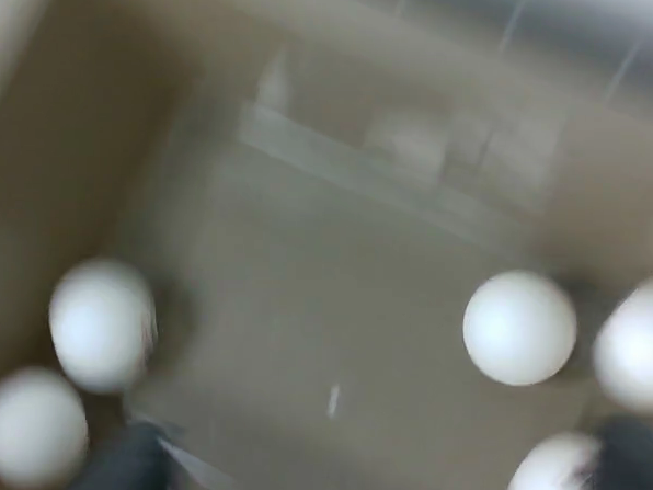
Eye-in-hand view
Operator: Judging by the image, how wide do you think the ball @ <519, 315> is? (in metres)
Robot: 0.040
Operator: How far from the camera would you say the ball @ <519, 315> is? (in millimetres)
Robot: 346
